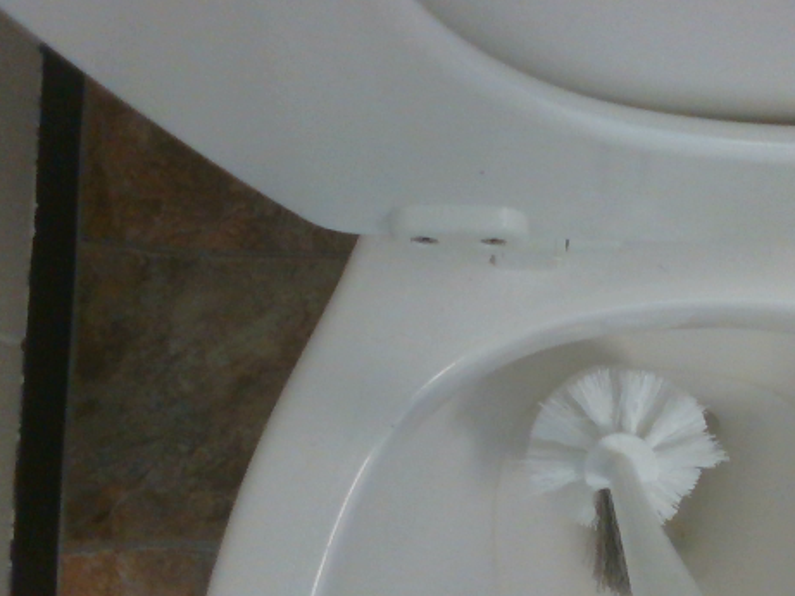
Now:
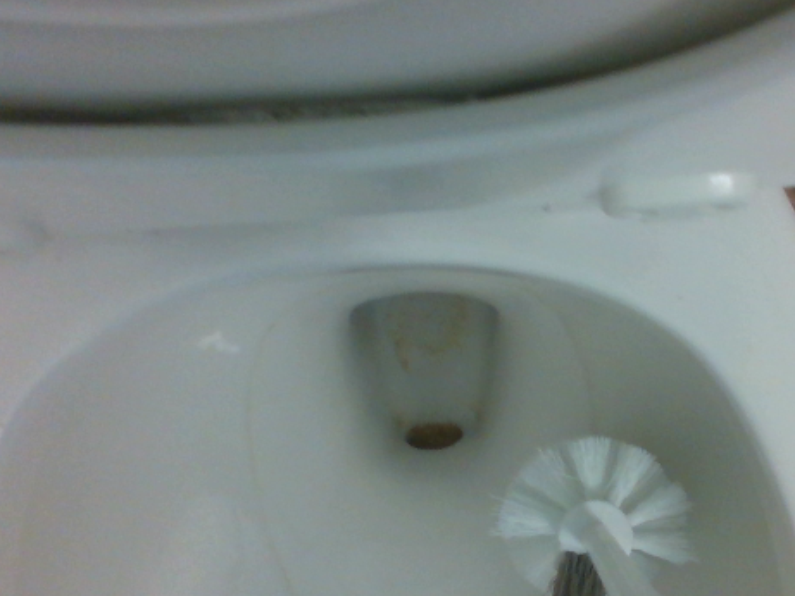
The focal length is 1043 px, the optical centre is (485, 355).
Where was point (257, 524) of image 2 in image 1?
[493, 590]
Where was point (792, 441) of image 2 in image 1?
out of view
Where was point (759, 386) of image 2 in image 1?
out of view
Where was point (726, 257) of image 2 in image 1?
out of view
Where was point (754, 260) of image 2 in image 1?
out of view
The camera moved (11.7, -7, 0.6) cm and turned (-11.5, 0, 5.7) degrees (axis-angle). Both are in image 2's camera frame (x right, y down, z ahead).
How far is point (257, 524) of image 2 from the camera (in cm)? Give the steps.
Same point in image 1: (493, 590)
Lens distortion: small
With the camera's turn undone = (493, 590) rotated by (11.5, 0, -5.7) degrees = (505, 375)
Parallax in x = 505 − 257 = 248 px
Pixels from centre = 505 − 485 = 20 px
Depth = (focal length × move right − pixels from centre × move ahead) ÷ parallax = (1043 × 11.7 − 20 × 0.6) ÷ 248 = (12203.1 − 12) ÷ 248 = 12191.1 ÷ 248 = 49.2 cm
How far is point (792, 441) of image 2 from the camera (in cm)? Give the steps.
Same point in image 1: out of view, so can't triangulate
Depth by eye ≈ 33.2 cm
